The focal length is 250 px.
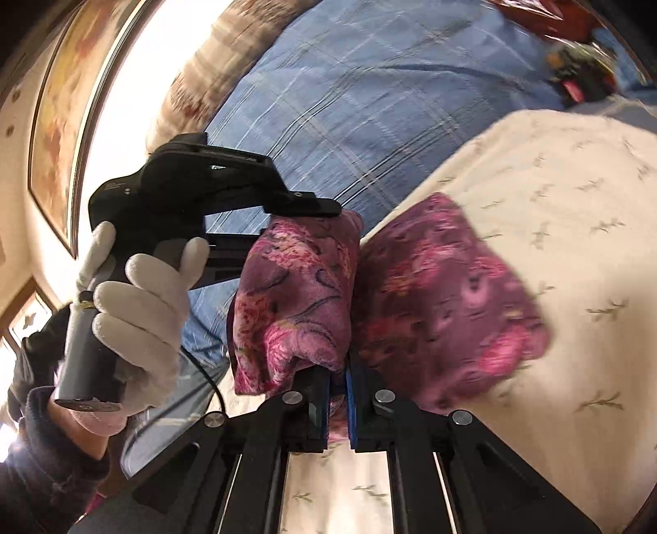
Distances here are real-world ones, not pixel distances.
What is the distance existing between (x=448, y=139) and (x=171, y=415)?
0.821 meters

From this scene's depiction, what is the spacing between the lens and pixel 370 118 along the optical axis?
0.327 m

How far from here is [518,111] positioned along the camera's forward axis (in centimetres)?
23.9

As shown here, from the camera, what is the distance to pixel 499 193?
0.207m

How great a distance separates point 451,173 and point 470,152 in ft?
0.150

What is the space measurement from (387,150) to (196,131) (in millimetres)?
471

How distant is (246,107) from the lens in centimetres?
39.5

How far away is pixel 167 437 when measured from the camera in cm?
43.5

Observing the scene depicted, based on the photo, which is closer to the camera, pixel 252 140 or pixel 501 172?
pixel 501 172

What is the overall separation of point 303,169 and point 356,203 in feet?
0.361

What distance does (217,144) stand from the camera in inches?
17.63

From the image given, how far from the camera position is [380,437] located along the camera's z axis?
0.063 m

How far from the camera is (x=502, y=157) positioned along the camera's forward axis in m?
0.233

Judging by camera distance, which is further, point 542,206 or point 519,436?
point 542,206

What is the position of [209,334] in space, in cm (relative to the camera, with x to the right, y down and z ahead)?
(-35.0, 16.4, 64.1)

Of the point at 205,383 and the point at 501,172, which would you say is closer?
the point at 501,172

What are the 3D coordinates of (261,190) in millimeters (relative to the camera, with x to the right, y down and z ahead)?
(-49, -60, 161)

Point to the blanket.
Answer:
(554, 197)
